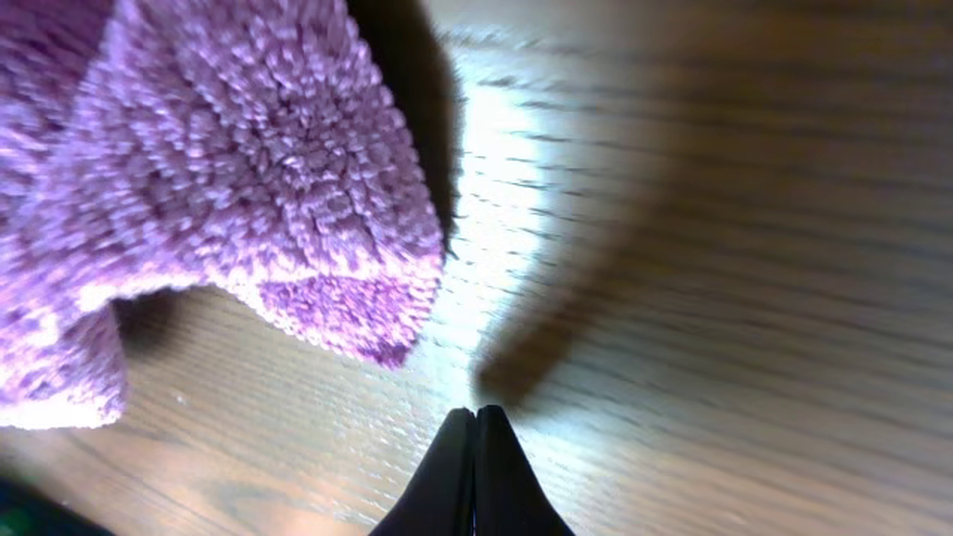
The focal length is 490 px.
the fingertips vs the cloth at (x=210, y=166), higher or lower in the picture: lower
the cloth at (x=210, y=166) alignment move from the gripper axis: left: 3.5 centimeters; up: 5.6 centimeters
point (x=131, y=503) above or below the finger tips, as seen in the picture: below
